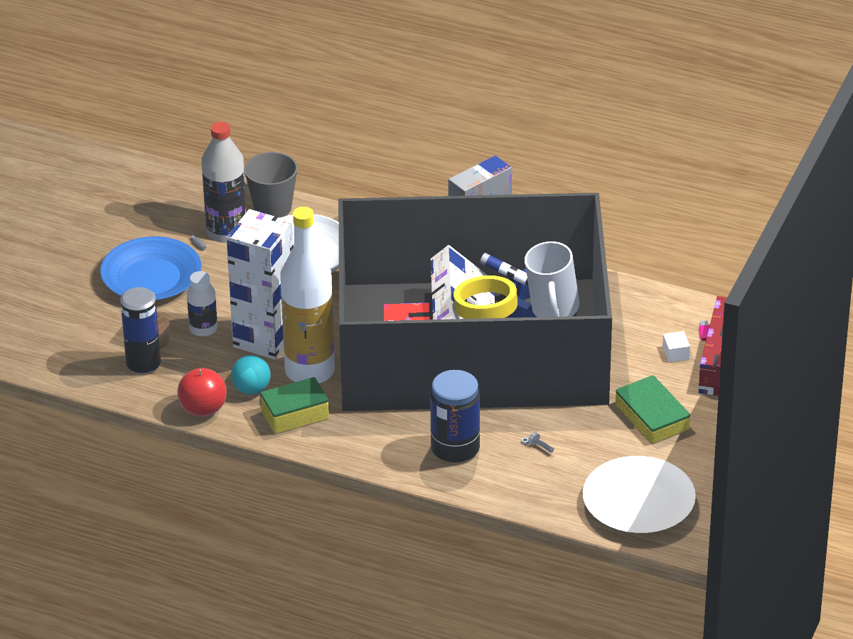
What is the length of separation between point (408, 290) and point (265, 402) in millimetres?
369

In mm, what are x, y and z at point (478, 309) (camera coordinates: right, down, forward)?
(78, -15, 4925)

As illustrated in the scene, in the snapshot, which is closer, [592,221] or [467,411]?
[467,411]

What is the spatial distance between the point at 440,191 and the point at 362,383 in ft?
5.06

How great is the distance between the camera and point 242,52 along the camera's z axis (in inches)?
266.59

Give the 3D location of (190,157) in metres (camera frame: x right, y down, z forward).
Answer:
(-0.463, -0.318, 6.499)

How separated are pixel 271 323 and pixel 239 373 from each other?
0.10 m

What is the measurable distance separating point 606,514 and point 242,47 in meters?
2.29

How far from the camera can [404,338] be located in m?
4.86

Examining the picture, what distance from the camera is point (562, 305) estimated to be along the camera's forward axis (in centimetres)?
499.7

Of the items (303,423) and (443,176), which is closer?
(303,423)

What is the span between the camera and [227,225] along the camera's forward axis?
5.24m

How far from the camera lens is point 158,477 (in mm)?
5793

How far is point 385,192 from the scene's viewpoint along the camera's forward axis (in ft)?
21.03

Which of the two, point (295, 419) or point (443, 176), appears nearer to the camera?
point (295, 419)

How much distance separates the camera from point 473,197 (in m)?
5.07

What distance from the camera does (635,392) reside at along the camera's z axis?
4.93 meters
